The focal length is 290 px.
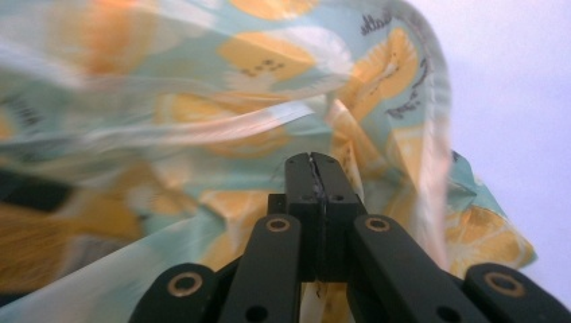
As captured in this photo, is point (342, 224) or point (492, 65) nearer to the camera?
point (342, 224)

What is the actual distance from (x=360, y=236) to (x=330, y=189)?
0.064 feet

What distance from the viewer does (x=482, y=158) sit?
13.4 cm

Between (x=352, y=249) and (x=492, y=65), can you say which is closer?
(x=352, y=249)

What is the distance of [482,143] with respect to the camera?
0.137m

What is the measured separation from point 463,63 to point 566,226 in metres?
0.090

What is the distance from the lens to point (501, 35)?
16.0 centimetres

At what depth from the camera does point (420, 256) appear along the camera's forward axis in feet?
0.194

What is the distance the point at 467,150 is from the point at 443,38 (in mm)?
70

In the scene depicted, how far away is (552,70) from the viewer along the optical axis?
0.148m

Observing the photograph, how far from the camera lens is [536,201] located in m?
0.124

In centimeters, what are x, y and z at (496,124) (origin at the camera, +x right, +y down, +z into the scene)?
(10.2, -1.8, 14.0)

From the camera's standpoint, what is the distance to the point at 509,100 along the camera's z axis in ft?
0.473

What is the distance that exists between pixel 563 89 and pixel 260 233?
17.0cm

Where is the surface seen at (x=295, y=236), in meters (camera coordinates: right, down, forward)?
(0.002, 0.017, 0.066)

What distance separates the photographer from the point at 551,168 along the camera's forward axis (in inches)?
5.07

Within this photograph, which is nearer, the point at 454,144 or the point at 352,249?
the point at 352,249
